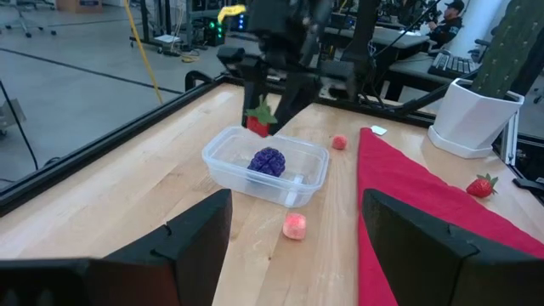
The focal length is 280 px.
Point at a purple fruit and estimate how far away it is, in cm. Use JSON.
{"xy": [268, 160], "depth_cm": 40.1}
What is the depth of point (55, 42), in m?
3.896
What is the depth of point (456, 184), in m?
0.503
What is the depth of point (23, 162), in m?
1.717
